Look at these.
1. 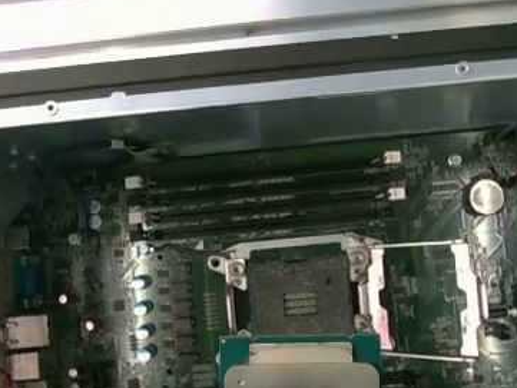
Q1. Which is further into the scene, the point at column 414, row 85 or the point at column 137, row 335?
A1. The point at column 137, row 335.

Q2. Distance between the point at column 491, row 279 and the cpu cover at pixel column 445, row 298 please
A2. 1.2 inches.

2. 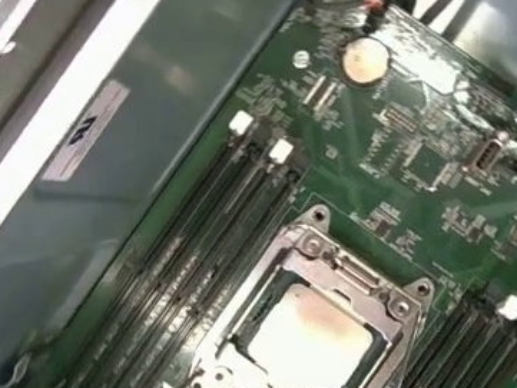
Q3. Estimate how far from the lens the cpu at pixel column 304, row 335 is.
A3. 9.5 inches.

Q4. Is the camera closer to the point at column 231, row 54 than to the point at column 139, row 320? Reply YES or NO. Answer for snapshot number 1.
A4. YES.

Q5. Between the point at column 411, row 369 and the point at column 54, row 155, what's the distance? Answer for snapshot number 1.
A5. 9.1 inches.

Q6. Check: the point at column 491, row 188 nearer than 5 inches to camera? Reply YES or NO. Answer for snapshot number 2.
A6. NO.

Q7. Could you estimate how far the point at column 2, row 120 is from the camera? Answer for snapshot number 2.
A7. 4.1 inches.

